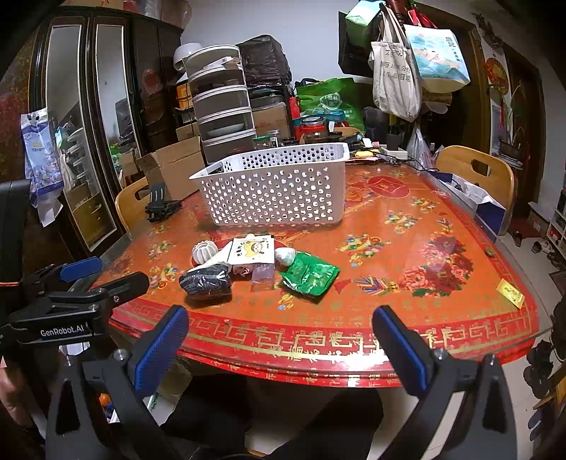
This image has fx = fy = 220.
Nearer to camera: the spot at pixel 176,197, or the spot at pixel 428,252?
The spot at pixel 428,252
Nearer to camera: the spot at pixel 248,326, or the spot at pixel 237,93?
The spot at pixel 248,326
Nearer to camera: the spot at pixel 124,177, or the spot at pixel 446,186?
The spot at pixel 446,186
